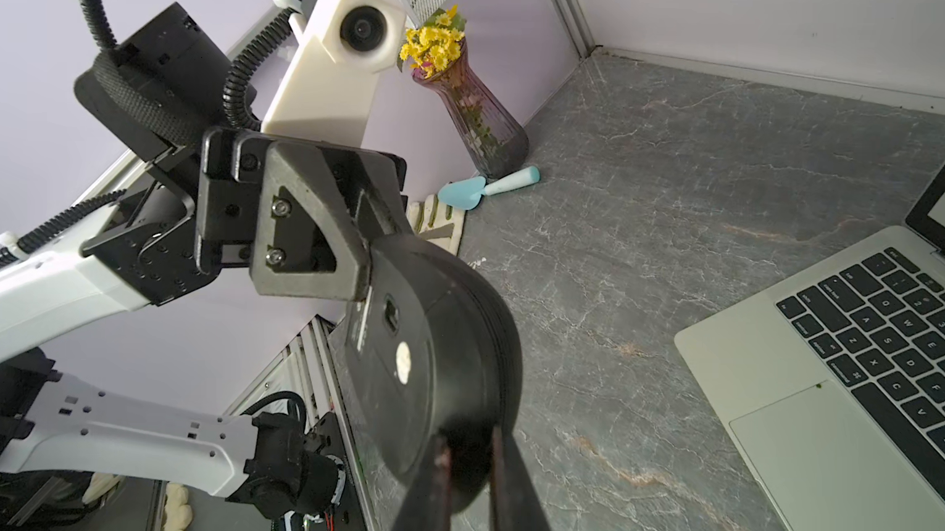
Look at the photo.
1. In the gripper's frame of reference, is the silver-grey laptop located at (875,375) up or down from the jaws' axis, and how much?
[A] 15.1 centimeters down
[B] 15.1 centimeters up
[A] 15.1 centimeters down
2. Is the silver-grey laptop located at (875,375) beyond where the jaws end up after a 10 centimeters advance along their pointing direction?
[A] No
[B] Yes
[B] Yes
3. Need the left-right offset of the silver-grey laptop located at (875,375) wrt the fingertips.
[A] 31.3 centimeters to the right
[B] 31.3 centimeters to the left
[A] 31.3 centimeters to the right
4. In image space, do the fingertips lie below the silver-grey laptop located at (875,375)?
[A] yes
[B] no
[A] yes
